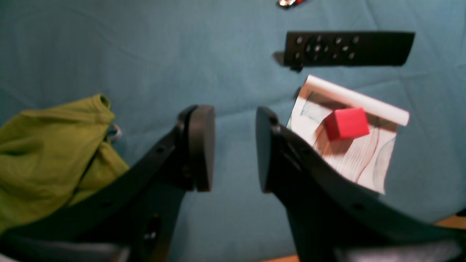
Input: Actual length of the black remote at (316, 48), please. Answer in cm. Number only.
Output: 15.4
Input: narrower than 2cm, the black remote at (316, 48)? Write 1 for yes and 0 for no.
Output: 0
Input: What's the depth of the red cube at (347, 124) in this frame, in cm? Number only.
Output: 20.9
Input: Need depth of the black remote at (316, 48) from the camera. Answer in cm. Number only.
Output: 24.3
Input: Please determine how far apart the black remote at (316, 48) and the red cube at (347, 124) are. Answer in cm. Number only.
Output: 10.2
